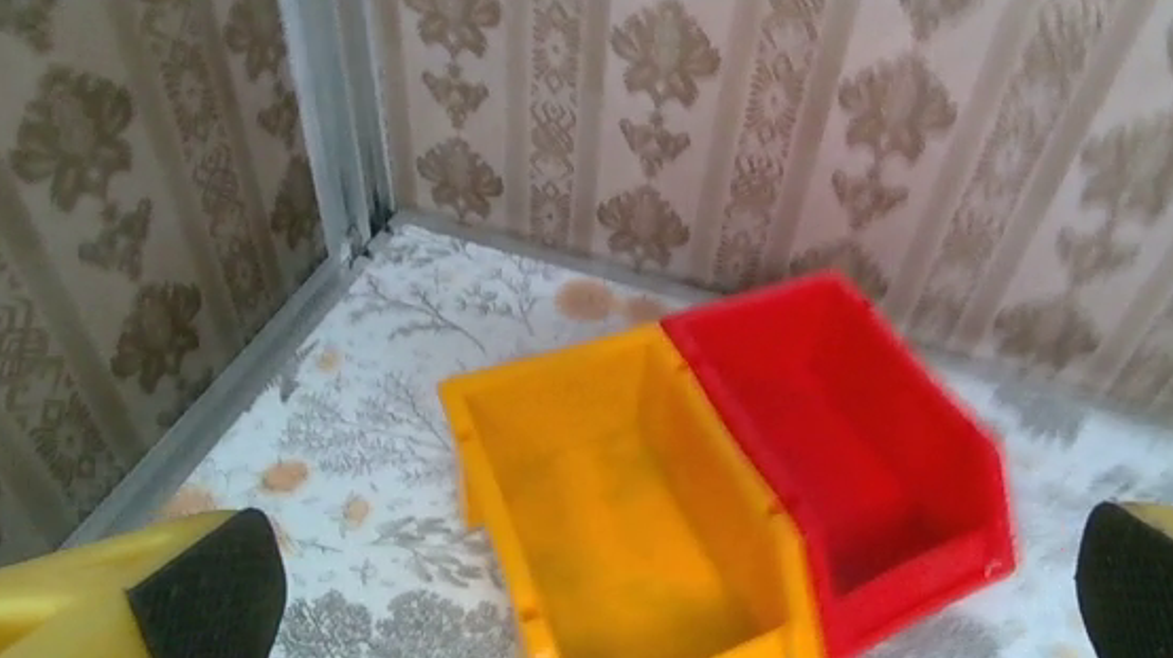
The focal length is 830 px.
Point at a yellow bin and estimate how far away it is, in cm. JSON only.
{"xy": [612, 561], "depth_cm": 41.5}
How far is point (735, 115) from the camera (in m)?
0.520
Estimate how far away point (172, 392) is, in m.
0.516
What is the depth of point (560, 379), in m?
0.415
